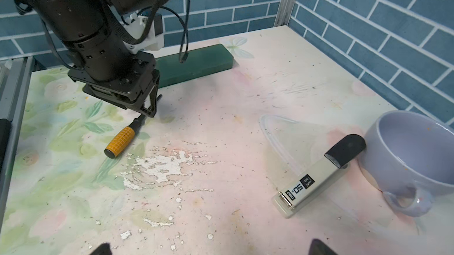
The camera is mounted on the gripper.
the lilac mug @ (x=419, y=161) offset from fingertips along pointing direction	19 centimeters
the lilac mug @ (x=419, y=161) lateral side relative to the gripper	Right
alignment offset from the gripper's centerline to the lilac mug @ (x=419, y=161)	33 centimeters to the right and 8 centimeters down
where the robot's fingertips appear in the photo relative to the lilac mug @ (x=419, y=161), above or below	Below
